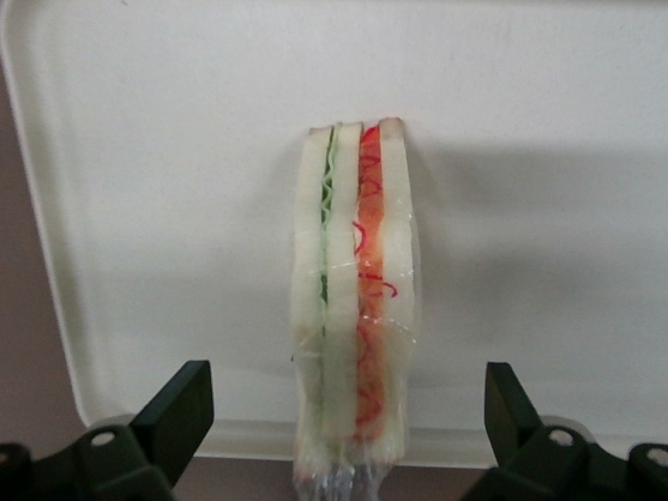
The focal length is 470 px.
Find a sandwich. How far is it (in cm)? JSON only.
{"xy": [355, 299], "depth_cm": 16.3}
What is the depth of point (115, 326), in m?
0.27
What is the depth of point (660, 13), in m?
0.21
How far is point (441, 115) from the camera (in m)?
0.23
